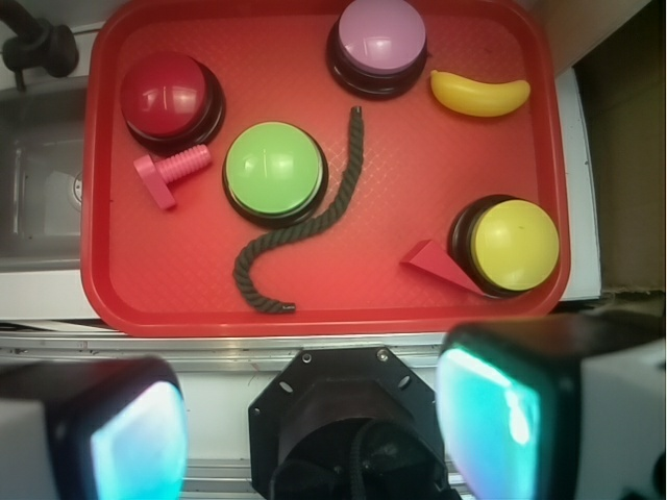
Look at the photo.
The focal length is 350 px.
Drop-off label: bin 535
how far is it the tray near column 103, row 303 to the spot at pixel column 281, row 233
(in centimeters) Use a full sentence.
The direct distance between the tray near column 103, row 303 and the spot at pixel column 281, row 233 works out to 15.9 cm.
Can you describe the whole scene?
A red tray holds four domed buttons in red, green, purple and yellow, along with a dark rope, a pink toy bolt, a yellow banana-shaped object and a red wedge. Part of a sink with a dark fitting is visible at the left. Parts of a black gripper with glowing bluish-green surfaces appear along the bottom.
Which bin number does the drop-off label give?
Bin 535
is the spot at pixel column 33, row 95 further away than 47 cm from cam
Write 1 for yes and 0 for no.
0
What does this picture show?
It shows a red tray seen from above, holding several round coloured buttons, a dark rope and a few small plastic objects, with a gripper at the bottom edge.
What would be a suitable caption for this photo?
Colourful buttons and small objects on a red tray.
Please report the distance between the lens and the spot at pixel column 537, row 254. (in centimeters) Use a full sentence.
Measured from the camera, the spot at pixel column 537, row 254 is 25.7 cm away.
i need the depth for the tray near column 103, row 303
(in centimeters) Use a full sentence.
The estimated depth of the tray near column 103, row 303 from the camera is 27.7 cm.
